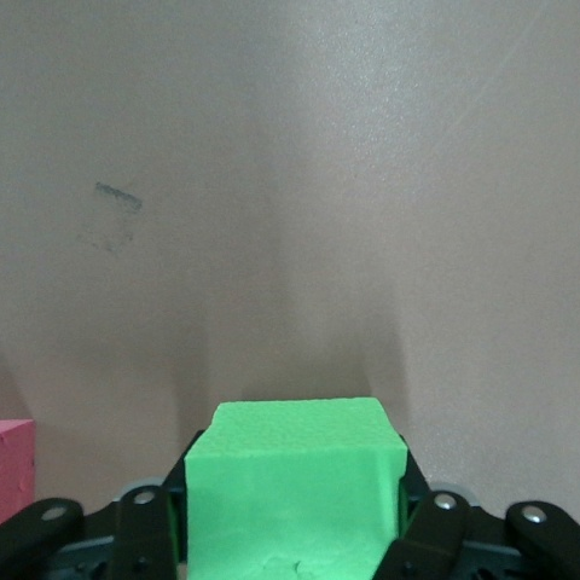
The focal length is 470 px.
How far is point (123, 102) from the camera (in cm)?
18.8
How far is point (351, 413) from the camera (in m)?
0.159
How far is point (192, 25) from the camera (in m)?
0.190
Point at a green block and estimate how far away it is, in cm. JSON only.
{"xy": [293, 480], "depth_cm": 12.5}
